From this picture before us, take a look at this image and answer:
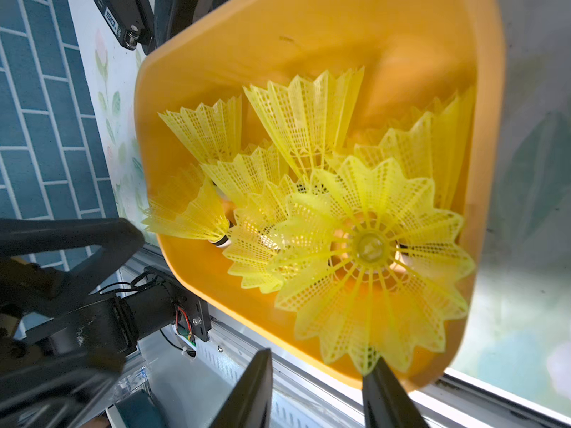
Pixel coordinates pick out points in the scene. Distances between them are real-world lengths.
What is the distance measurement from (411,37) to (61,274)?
21.6 centimetres

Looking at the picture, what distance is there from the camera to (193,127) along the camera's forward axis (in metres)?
0.188

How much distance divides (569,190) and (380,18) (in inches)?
4.24

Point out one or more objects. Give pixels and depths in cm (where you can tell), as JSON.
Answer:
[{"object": "shuttlecock", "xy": [368, 252]}, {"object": "storage box", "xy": [298, 32], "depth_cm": 12.2}]

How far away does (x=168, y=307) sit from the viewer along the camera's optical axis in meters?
0.384

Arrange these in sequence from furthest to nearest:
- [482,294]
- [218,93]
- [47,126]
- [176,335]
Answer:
[47,126]
[176,335]
[218,93]
[482,294]

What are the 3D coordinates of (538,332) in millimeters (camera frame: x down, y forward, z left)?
(55, 106, -126)

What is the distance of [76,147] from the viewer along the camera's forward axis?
57.2cm

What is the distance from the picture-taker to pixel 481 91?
58mm

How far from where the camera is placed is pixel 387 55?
0.123 m

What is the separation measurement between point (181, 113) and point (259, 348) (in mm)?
237

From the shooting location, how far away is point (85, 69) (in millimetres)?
486

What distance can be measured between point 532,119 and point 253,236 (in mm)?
146

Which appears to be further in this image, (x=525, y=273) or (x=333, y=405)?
(x=333, y=405)

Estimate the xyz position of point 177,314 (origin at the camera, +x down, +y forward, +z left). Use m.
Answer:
(0.146, 0.387, 0.165)

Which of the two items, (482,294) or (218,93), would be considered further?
(218,93)

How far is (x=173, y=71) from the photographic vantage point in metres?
0.177

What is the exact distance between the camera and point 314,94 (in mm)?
126
